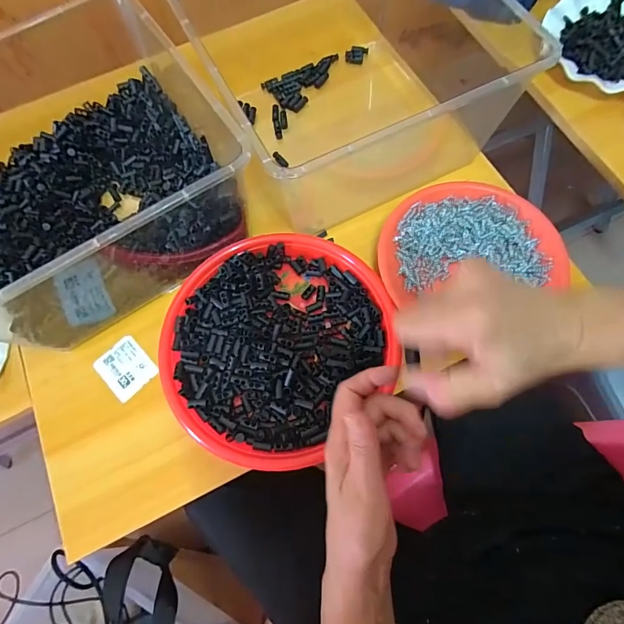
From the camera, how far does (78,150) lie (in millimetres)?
472

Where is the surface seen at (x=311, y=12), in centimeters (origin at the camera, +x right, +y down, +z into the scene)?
(0.0, -42.9, 55.0)

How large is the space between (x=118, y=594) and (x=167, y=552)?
75 mm

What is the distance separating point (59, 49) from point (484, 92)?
2.193 ft

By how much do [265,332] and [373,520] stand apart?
0.211 metres

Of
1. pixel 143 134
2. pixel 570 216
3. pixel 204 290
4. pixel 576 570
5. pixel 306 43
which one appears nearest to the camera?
pixel 576 570

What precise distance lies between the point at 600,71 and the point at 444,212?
11.90 inches

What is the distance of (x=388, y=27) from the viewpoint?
57.0 centimetres

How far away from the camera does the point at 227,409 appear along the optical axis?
0.378m

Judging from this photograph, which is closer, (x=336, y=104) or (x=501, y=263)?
(x=501, y=263)

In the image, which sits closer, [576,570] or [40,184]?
[576,570]

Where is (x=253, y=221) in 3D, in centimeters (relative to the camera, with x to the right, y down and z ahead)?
(-7.2, -11.1, 47.2)

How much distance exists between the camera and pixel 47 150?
45.9cm

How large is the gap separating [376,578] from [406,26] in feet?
2.228

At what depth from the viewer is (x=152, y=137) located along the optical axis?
1.578 feet

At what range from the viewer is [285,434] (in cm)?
36.6

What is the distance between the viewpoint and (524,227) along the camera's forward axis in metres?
0.428

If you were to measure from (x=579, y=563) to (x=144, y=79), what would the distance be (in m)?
0.667

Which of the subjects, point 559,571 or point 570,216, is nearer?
point 559,571

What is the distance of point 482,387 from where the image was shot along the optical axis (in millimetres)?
221

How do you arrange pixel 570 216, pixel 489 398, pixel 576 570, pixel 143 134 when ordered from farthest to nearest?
pixel 570 216, pixel 143 134, pixel 576 570, pixel 489 398

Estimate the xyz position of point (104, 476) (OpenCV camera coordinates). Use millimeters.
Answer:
(-207, 164, 382)

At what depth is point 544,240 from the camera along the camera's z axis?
0.421m
